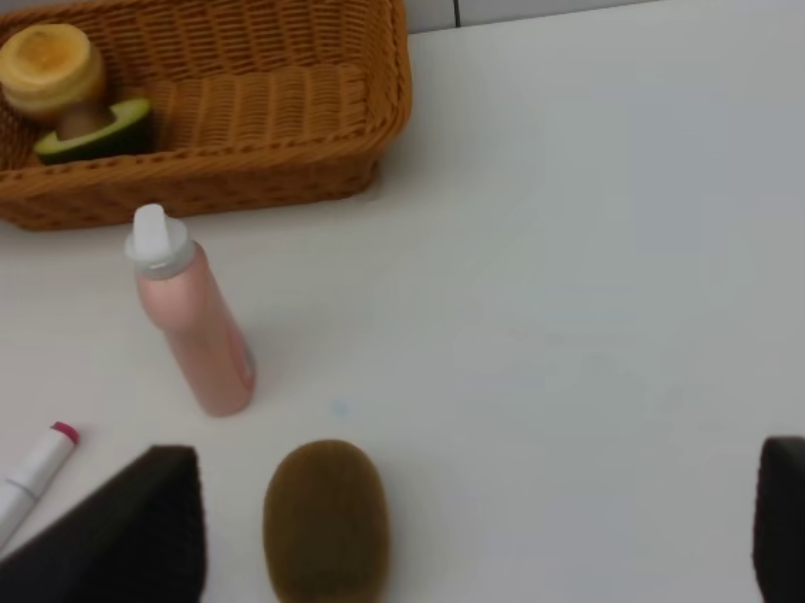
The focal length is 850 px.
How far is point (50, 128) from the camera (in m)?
0.554
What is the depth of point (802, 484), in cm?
10.3
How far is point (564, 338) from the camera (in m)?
0.458
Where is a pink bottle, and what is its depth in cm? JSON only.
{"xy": [199, 327], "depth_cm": 39.0}
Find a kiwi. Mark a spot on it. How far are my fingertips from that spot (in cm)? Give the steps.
Where the fingertips would meet: pixel (484, 487), depth ≈ 12.0 cm
Kiwi: pixel (325, 518), depth ≈ 36.6 cm
Ahead = object depth − fingertip depth = 36.6 − 12.0 = 24.6 cm
Right of the fingertips ≈ -5.8 cm
Down from the fingertips ≈ 7.6 cm
Total distance = √(ahead² + right² + down²) = √(24.6² + (-5.8)² + 7.6²) = 26.4 cm
